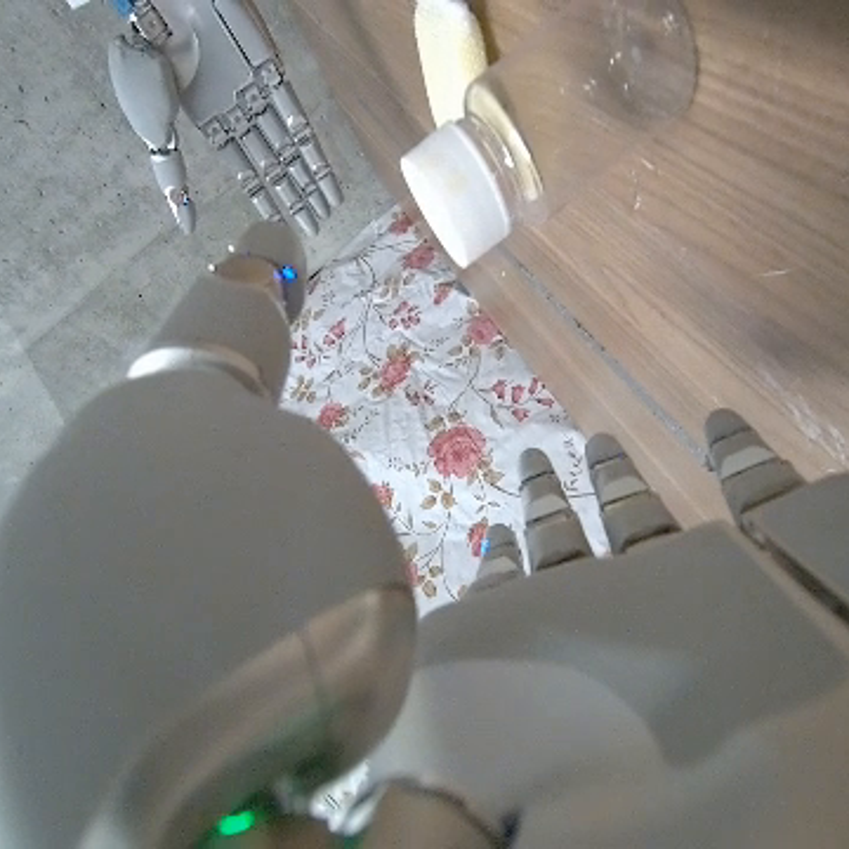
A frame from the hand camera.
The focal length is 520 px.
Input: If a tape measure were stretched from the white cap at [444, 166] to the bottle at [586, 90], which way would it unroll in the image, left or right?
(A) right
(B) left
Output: (A)
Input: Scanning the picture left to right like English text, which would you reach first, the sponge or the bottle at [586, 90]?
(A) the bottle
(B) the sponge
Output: (B)
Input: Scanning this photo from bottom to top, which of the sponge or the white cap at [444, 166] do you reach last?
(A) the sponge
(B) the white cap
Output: (A)
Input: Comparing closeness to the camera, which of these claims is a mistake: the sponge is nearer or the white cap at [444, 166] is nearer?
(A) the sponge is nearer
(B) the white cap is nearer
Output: (A)
